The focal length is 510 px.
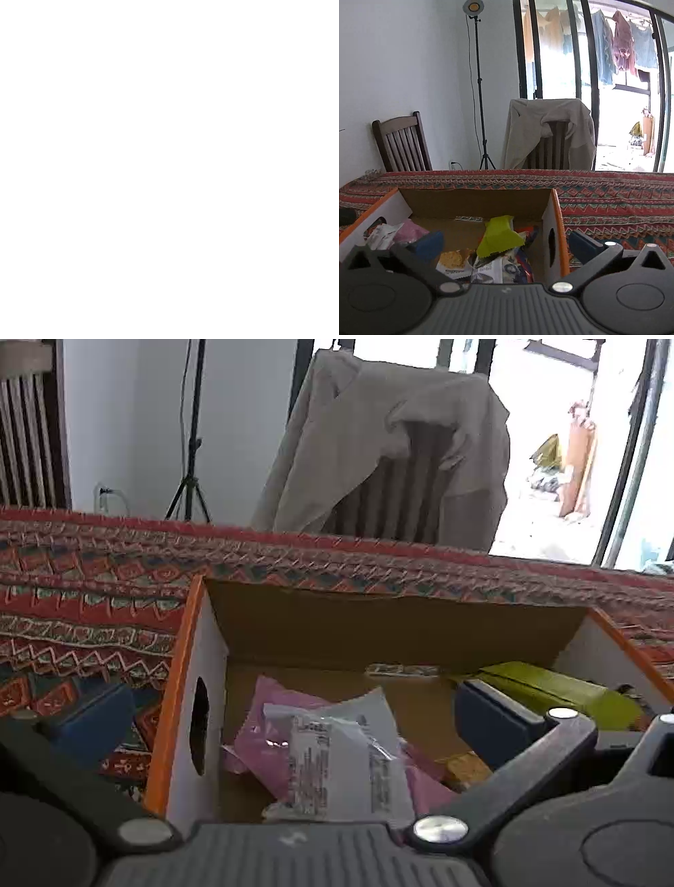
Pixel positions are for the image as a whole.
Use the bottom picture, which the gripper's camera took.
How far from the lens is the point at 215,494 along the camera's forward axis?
5.791 feet

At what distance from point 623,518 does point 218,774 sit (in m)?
2.560

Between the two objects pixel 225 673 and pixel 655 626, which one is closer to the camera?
pixel 225 673

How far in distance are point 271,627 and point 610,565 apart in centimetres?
252.3

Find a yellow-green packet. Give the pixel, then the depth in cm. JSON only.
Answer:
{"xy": [557, 685], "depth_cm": 31.8}

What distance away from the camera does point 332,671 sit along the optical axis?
1.259 ft

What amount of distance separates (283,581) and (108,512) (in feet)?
4.024

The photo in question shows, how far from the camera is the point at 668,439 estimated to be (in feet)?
7.041

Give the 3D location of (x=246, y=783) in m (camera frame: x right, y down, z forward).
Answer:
(-0.049, 0.096, 0.269)

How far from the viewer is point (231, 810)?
25.3 centimetres

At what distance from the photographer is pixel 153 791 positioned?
0.176 meters

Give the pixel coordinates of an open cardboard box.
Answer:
(210, 651)

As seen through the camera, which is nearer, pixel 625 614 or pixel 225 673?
pixel 225 673

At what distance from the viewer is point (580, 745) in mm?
85

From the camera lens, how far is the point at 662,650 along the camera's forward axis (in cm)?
49.7

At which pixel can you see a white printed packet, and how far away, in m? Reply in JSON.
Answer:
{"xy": [347, 759], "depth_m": 0.217}

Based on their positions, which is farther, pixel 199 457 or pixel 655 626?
pixel 199 457

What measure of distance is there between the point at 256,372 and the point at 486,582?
4.598ft

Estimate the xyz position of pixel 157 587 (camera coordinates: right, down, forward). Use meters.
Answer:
(-0.163, -0.021, 0.442)

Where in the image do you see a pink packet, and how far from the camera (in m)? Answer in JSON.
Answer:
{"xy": [256, 729], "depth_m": 0.270}

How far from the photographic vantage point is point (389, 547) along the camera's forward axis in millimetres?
620
